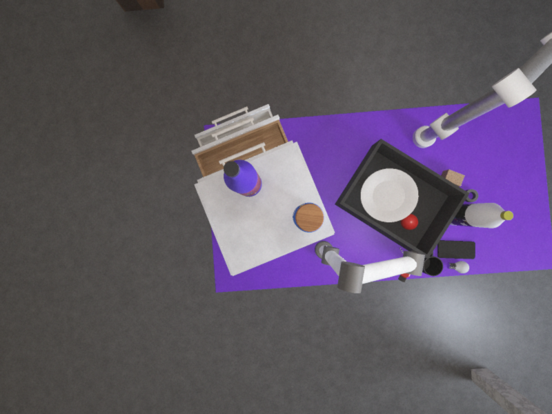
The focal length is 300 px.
Query: Check which of the phone at x=456, y=249 and the bottle at x=242, y=178 is farther from the camera.
Result: the phone
Query: Check which of the surface at x=86, y=159 and the plate at x=389, y=195 is farther from the camera.
Result: the surface at x=86, y=159
Query: Check which of the surface at x=426, y=99 and the surface at x=395, y=189 is farther from the camera.
Result: the surface at x=426, y=99
Query: Check which of the surface at x=377, y=272 and the ball at x=409, y=222 is farther from the camera.
Result: the ball at x=409, y=222
Query: Check which of the surface at x=299, y=42 and the surface at x=349, y=188 is farther from the camera.
Result: the surface at x=299, y=42
Query: distance from camera to the surface at x=412, y=228? [feet]
Result: 4.0 ft
Query: how far between the bottle at x=242, y=178 and the phone at x=456, y=249
[feet]
Result: 3.5 ft
